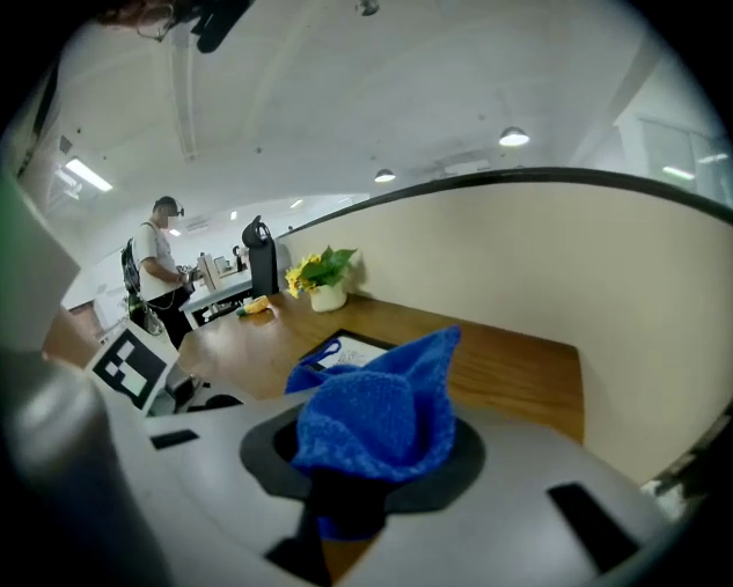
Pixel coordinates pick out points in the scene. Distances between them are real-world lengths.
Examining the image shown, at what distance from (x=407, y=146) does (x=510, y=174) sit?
5015mm

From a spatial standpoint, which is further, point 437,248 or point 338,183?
point 338,183

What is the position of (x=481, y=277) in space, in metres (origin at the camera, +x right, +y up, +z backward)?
(0.209, 0.030, -0.286)

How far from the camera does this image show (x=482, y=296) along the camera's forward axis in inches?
11.62

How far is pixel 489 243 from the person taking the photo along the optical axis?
0.256 m

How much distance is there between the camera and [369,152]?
3873 millimetres

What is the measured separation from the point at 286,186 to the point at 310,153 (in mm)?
983

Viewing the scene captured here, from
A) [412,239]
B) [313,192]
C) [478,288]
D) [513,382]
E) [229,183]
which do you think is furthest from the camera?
[313,192]

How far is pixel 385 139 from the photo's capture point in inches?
132.33

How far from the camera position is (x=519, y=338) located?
245mm

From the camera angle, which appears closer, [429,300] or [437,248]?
[437,248]

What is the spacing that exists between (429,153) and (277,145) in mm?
3816

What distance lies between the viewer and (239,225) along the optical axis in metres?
4.226

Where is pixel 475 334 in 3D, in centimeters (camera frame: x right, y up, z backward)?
(20.2, -7.5, -28.9)

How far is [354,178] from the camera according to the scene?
14.666 feet

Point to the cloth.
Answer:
(376,420)

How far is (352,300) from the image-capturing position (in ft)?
1.796

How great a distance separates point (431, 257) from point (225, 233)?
569.3 centimetres
